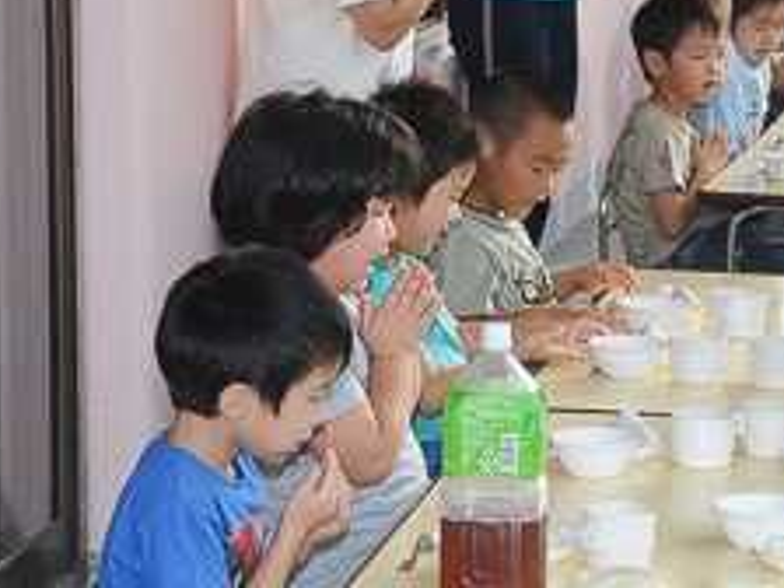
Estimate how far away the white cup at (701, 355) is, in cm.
351.0
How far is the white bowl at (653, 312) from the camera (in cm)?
382.2
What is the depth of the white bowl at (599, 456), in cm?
302.0
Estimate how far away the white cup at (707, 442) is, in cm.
307.2
